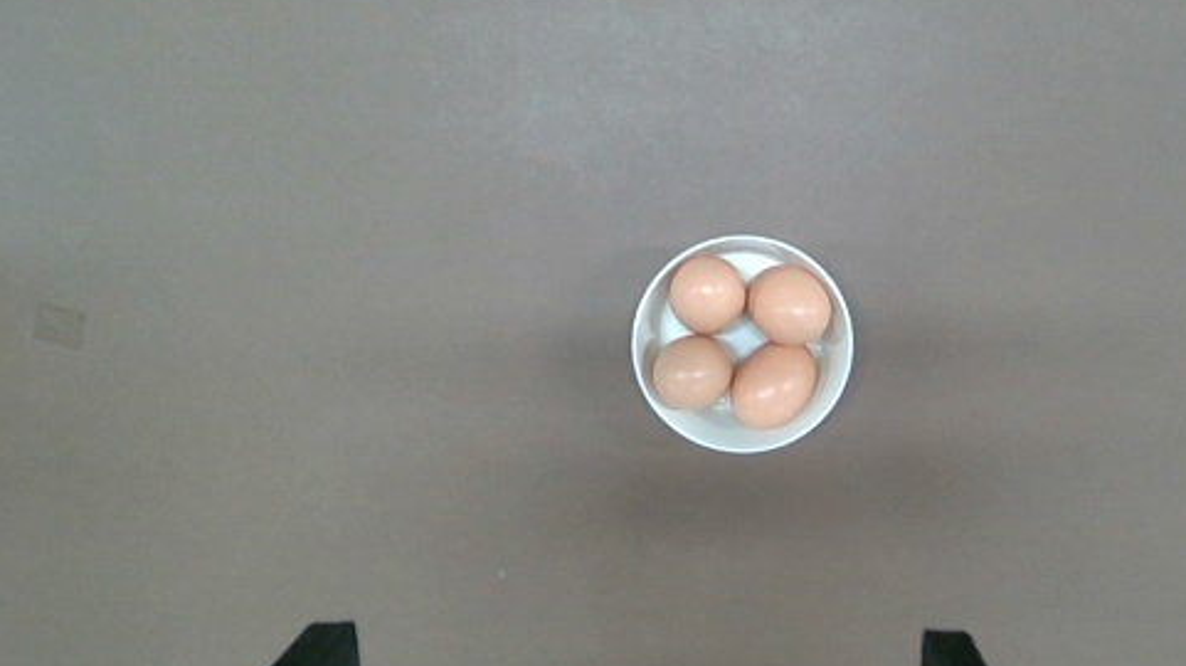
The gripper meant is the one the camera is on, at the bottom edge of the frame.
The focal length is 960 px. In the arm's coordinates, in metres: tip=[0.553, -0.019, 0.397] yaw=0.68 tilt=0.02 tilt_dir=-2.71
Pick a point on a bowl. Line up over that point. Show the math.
Bowl: at (713, 427)
Going straight down, the gripper lands at: (698, 337)
Offset right in the picture ≈ 0.008 m
Offset up in the picture ≈ -0.053 m
Picture right, in the arm's axes = (cos(yaw), sin(yaw)) = (cos(0.68), sin(0.68)) = (0.778, 0.629)
Picture up, in the arm's axes = (-sin(yaw), cos(yaw)) = (-0.629, 0.778)
Move = offset right * picture right + offset up * picture up = 0.008 * (0.778, 0.629) + (-0.053) * (-0.629, 0.778) = (0.040, -0.036) m
Target = tip + move = (0.553, -0.019) + (0.040, -0.036) = (0.593, -0.055) m
Distance to move = sqrt(0.040^2 + (-0.036)^2) = 0.054 m
Lined up to begin with (within 0.02 m)? 0.054 >= 0.02, so no
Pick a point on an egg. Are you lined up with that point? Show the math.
Egg: at (772, 386)
Going straight down, the gripper lands at: (698, 337)
Offset right in the picture ≈ 0.040 m
Offset up in the picture ≈ -0.026 m
Picture right, in the arm's axes = (cos(yaw), sin(yaw)) = (cos(0.68), sin(0.68)) = (0.778, 0.629)
Picture up, in the arm's axes = (-sin(yaw), cos(yaw)) = (-0.629, 0.778)
Move = offset right * picture right + offset up * picture up = 0.040 * (0.778, 0.629) + (-0.026) * (-0.629, 0.778) = (0.047, 0.005) m
Target = tip + move = (0.553, -0.019) + (0.047, 0.005) = (0.600, -0.014) m
Distance to move = sqrt(0.047^2 + 0.005^2) = 0.047 m
Lined up (within 0.02 m)? 0.047 >= 0.02, so no
